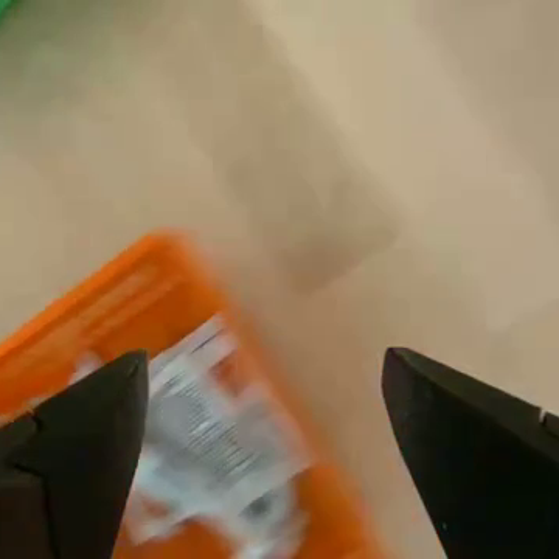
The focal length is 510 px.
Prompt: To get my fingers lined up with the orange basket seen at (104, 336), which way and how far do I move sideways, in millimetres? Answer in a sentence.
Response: The left/right gap between the gripper fingers and the orange basket seen at (104, 336) measures 57 mm left.

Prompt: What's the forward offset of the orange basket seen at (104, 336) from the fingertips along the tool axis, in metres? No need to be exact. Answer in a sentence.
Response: Ignoring sideways offset, the orange basket seen at (104, 336) is ahead of the fingertips along the gripper's pointing direction by 0.10 m.

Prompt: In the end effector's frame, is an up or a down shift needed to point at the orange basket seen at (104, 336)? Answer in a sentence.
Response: In the end effector's frame, the vertical direction toward the orange basket seen at (104, 336) is down.

